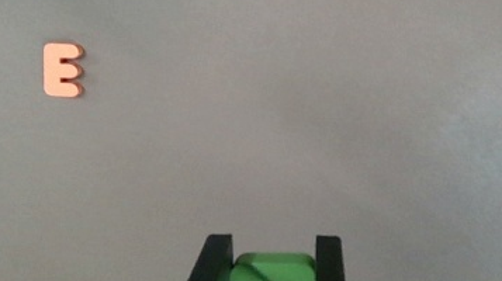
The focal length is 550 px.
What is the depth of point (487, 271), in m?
0.356
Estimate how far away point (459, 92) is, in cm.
33.6
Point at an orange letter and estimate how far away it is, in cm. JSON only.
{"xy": [59, 72], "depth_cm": 32.2}
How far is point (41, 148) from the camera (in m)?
0.336
